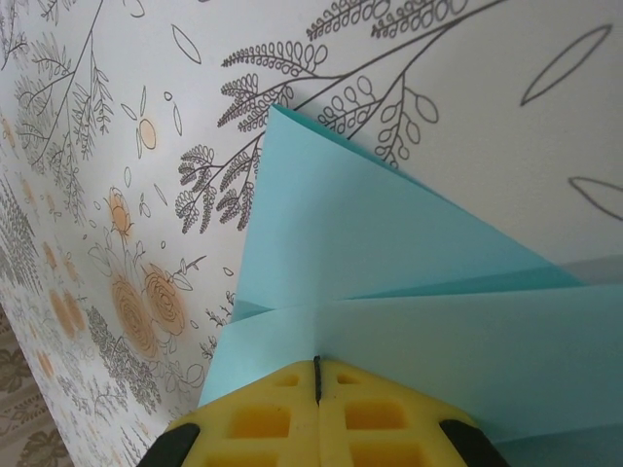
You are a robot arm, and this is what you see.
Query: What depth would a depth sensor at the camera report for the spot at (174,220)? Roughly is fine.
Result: 0.12 m
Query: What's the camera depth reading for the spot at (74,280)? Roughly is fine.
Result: 0.23 m
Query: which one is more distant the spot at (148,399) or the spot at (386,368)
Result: the spot at (148,399)
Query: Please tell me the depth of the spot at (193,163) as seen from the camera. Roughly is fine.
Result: 0.10 m
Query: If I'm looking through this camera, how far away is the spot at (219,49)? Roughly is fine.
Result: 0.08 m
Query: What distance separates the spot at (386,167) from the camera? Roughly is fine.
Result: 0.06 m
